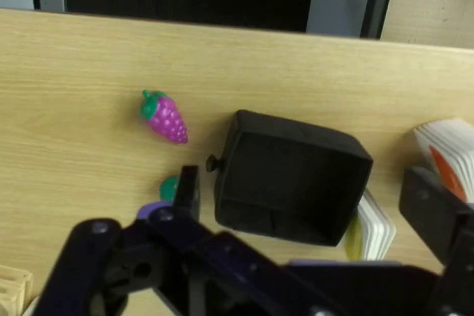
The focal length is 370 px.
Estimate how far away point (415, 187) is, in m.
0.149
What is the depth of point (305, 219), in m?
0.518
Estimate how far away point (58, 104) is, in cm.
47.0
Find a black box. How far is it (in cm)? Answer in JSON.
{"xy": [302, 132], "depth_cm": 44.3}
